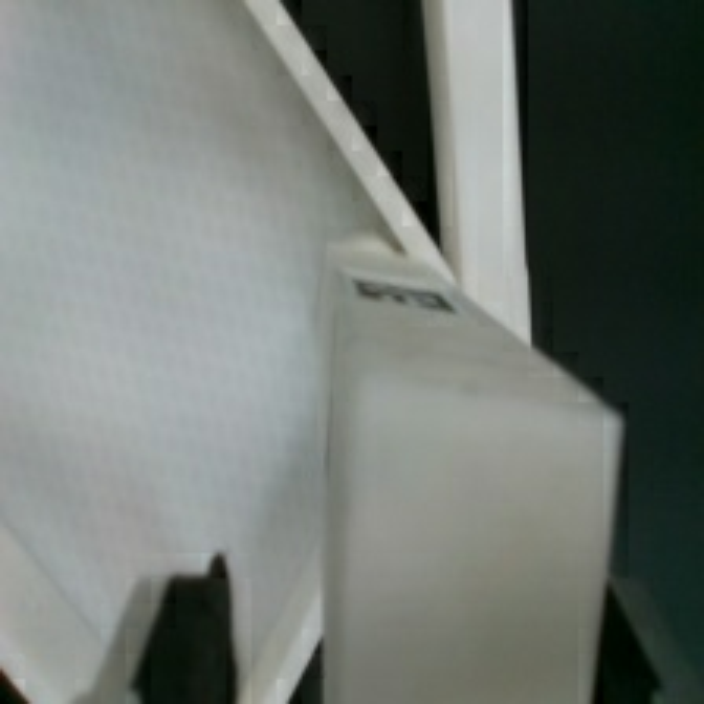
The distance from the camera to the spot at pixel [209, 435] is 7.3 inches.
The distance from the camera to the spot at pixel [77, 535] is 7.3 inches.
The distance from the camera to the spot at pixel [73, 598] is 7.4 inches.
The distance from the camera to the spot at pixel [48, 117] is 6.6 inches.
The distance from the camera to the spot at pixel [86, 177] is 6.7 inches.
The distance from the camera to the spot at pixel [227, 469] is 7.3 inches.
